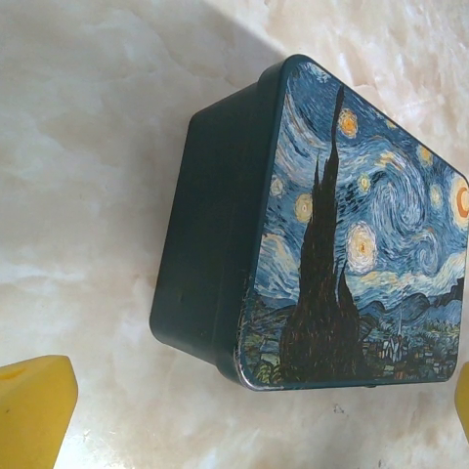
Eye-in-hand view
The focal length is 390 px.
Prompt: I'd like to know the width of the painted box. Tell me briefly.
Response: Something like 0.127 metres.

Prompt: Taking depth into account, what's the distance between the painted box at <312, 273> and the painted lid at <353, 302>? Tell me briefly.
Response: Best guess: 0.030 metres.

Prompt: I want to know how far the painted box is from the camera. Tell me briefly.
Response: Roughly 0.151 metres from the viewpoint.

